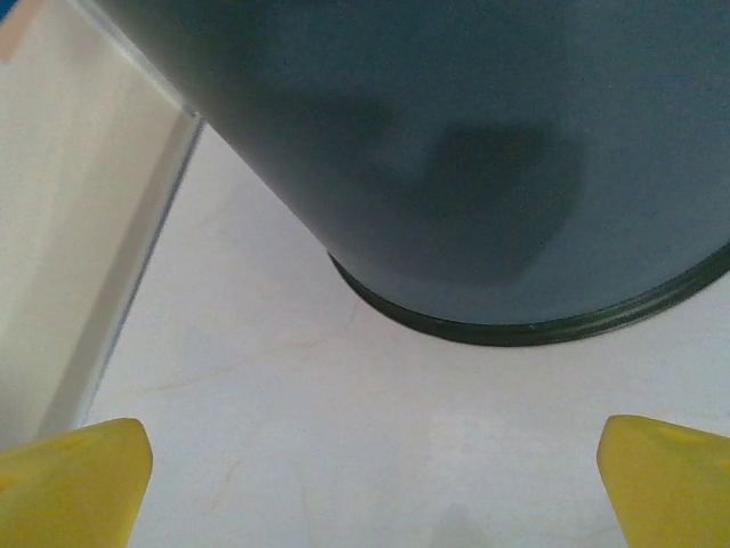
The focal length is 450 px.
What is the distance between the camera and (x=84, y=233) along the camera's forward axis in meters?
0.370

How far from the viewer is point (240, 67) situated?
95mm

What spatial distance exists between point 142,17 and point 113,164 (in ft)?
1.170

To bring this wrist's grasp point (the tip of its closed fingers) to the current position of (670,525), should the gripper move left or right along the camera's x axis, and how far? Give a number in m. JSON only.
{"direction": "right", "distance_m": 0.049}

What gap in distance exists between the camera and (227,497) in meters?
0.208

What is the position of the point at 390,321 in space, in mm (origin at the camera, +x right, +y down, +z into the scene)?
(12, 23, 215)

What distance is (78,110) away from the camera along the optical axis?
0.376 metres

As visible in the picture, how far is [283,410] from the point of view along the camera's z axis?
0.217 meters

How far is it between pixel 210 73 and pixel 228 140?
4.0cm

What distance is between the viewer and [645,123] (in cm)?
9.7

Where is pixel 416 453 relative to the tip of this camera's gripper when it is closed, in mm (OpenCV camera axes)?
(19, 38, 87)

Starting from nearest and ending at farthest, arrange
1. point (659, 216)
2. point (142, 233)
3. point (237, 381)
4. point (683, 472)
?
point (683, 472) → point (659, 216) → point (237, 381) → point (142, 233)

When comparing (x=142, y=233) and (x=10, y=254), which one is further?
(x=142, y=233)

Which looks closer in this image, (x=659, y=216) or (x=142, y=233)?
(x=659, y=216)

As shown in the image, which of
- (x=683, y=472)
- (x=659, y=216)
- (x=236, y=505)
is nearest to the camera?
(x=683, y=472)

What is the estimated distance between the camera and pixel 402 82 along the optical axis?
0.286ft

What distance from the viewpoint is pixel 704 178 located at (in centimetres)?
11.9

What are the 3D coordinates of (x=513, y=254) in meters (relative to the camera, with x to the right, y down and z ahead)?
(0.045, -0.006, 0.135)

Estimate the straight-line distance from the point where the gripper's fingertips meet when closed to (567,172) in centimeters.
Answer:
7.6

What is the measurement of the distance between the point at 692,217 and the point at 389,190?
93mm

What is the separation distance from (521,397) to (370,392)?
65 millimetres

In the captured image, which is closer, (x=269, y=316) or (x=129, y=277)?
(x=269, y=316)

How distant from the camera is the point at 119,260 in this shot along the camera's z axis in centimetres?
37.1

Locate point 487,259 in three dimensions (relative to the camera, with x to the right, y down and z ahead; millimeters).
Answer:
(38, -4, 139)

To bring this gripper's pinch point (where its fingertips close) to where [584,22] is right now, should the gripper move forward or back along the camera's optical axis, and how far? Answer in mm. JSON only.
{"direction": "back", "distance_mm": 17}

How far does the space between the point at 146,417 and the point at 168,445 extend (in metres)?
0.028

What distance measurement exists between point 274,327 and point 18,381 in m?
0.214
